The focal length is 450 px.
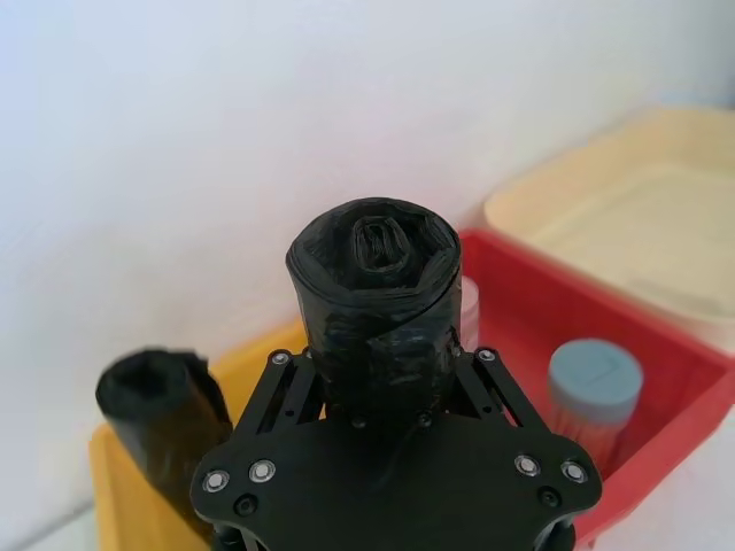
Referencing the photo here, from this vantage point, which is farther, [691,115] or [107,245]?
[691,115]

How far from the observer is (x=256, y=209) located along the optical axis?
1.066 ft

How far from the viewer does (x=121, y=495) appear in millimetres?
278

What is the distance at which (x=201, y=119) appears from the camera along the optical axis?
0.279 m

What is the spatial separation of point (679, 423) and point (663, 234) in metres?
0.322

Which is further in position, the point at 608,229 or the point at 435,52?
the point at 608,229

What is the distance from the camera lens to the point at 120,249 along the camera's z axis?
0.908 ft

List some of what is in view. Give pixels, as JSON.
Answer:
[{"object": "black crinkly-film garbage bag", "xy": [373, 281]}]

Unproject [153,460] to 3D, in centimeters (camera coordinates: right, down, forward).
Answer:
(-9.9, 8.6, 20.8)

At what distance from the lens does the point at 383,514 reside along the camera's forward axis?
94 millimetres

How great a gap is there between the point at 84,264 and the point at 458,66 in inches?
12.66

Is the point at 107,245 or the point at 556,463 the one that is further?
the point at 107,245

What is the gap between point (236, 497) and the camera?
0.099 metres

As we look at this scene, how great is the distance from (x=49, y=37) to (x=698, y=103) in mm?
798

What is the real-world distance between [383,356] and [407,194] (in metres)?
0.312

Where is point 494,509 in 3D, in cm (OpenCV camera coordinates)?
(2.7, 4.9, 9.5)

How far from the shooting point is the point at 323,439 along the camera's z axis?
11.3 cm

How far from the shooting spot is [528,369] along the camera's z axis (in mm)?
378
